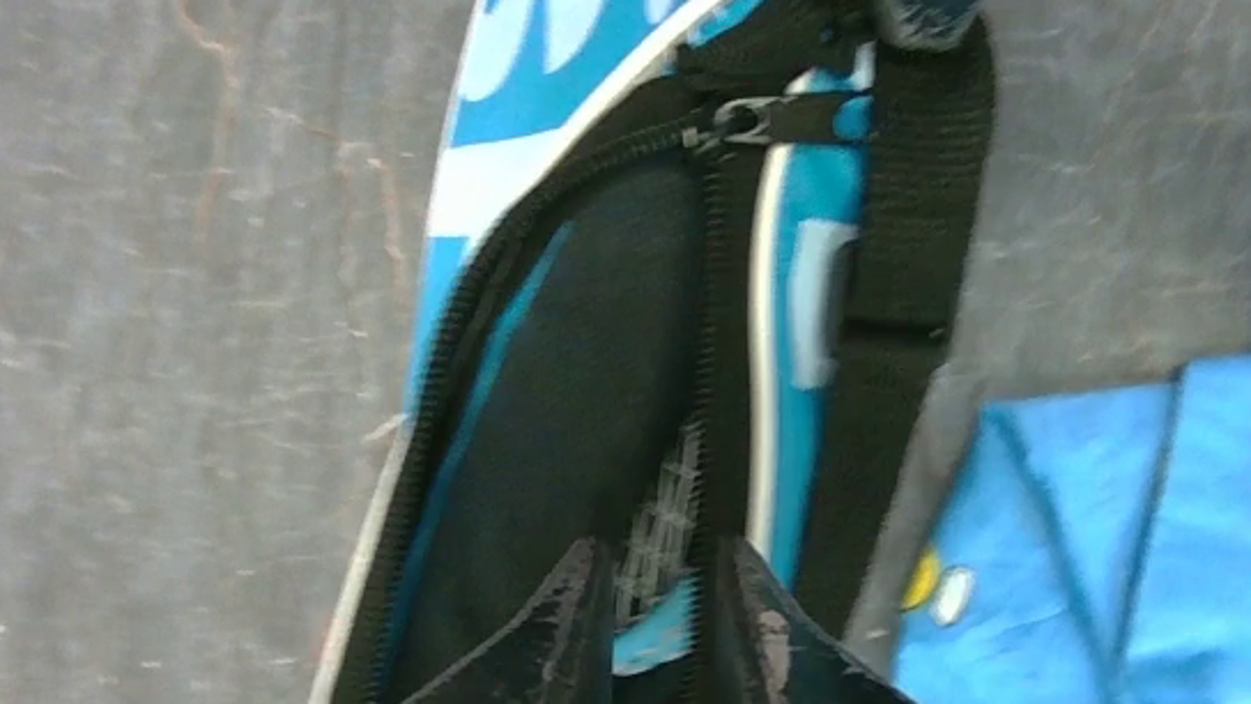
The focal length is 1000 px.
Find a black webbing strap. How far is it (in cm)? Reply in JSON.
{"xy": [900, 274], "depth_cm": 16.0}
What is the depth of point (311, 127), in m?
0.378
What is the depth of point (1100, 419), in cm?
25.4
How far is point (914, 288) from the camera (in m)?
0.161
